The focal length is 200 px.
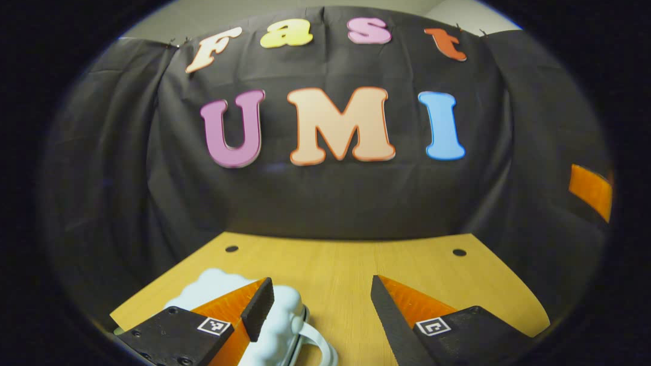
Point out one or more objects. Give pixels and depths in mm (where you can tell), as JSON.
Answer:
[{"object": "white loop handle", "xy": [329, 361]}, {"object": "pale wooden counter", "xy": [336, 265], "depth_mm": 521}]

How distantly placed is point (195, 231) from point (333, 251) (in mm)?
662

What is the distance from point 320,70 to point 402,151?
40.5cm

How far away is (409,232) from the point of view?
2.174ft

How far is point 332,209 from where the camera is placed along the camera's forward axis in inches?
25.70

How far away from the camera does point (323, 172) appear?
2.033ft

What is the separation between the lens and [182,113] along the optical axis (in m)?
0.608

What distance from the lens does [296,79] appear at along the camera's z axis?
21.55 inches

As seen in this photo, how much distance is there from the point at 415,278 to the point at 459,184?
0.421 m

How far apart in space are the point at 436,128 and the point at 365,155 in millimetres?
279

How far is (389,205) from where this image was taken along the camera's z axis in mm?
635

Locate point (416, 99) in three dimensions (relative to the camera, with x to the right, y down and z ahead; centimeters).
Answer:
(30.2, -32.4, 53.8)

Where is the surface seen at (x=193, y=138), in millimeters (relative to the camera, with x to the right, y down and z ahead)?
(-532, -215, 631)

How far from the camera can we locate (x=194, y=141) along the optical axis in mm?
633

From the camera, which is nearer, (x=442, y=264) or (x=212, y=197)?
(x=442, y=264)

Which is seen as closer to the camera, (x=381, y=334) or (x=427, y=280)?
(x=381, y=334)

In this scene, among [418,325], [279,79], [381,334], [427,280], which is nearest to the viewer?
[418,325]

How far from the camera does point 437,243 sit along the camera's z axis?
58.6cm
